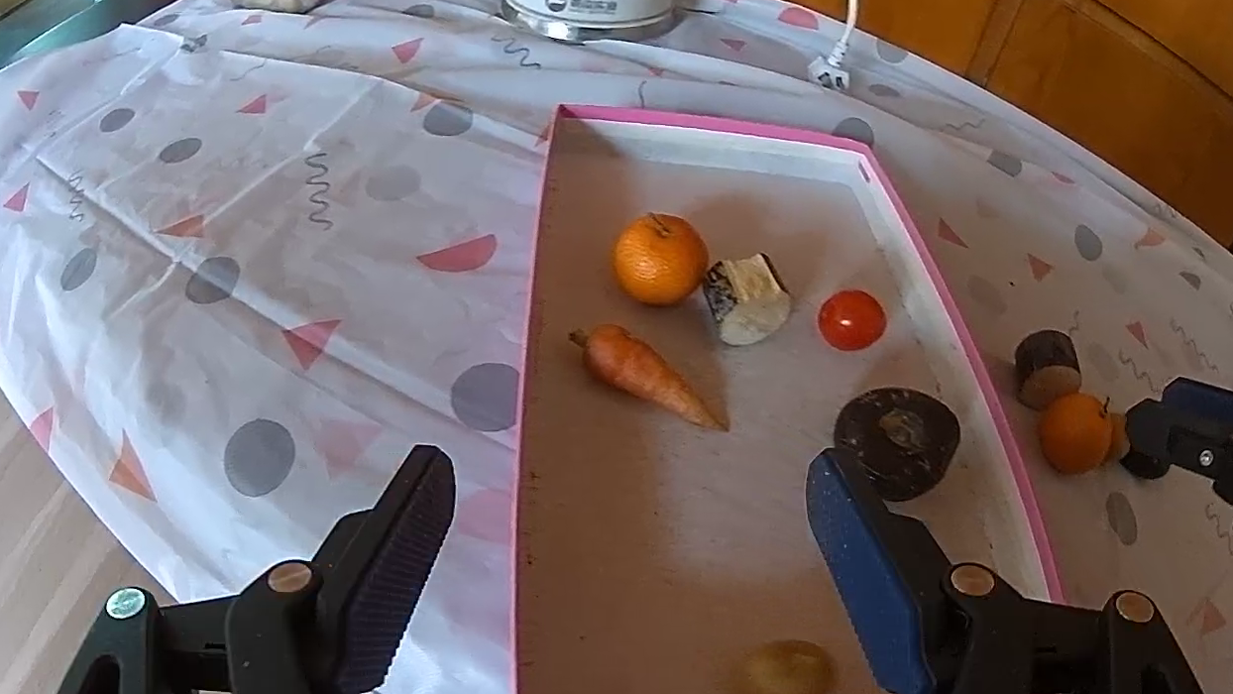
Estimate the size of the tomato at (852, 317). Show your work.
Physical size ≈ 2.7 cm
Edge pixels: (852, 289), (852, 351)
Size in pixels = 351 − 289 = 62 px
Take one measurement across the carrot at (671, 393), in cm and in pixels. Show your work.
Physical size ≈ 6.7 cm
Edge pixels: (577, 331), (724, 429)
Size in pixels = √((724 − 577)² + (429 − 331)²) = 177 px
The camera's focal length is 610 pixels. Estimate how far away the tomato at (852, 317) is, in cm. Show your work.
Depth = focal length × physical size / size in pixels = 610 × 2.7 / 62 = 26.6 cm
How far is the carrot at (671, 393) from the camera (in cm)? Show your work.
Depth = focal length × physical size / size in pixels = 610 × 6.7 / 177 = 23.1 cm
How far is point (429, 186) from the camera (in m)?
0.310
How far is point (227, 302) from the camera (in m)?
0.233
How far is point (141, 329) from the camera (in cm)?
21.4
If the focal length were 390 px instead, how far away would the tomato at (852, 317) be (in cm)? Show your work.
Depth = focal length × physical size / size in pixels = 390 × 2.7 / 62 = 17.0 cm
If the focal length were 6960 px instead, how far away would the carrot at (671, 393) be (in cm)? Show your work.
Depth = focal length × physical size / size in pixels = 6960 × 6.7 / 177 = 263.5 cm
